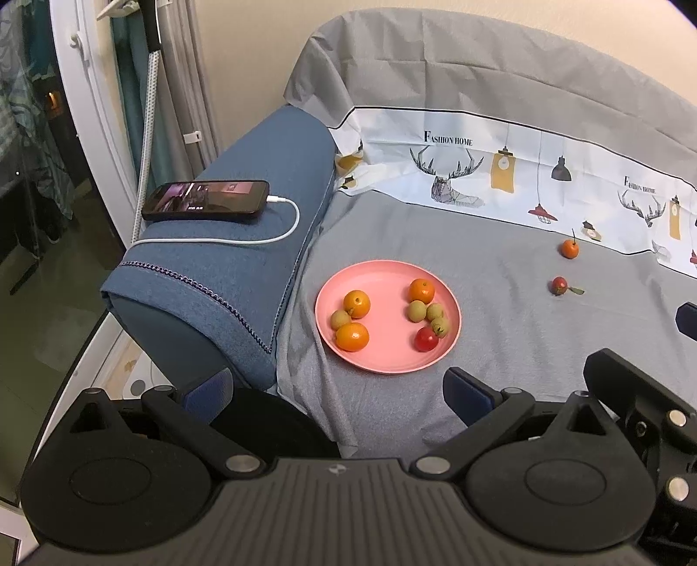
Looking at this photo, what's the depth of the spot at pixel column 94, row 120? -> Roughly 0.696 m from the viewpoint.
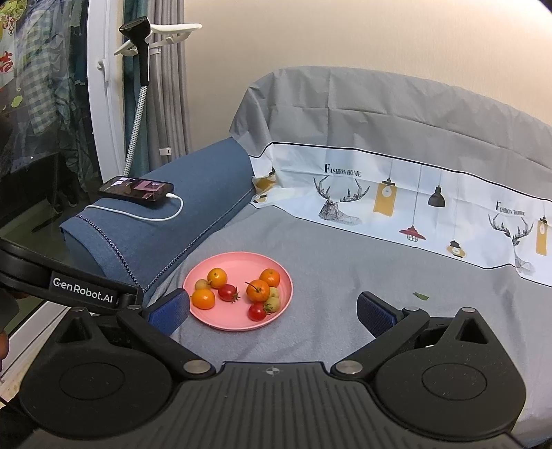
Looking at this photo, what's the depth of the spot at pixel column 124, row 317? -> Roughly 0.077 m from the viewpoint.
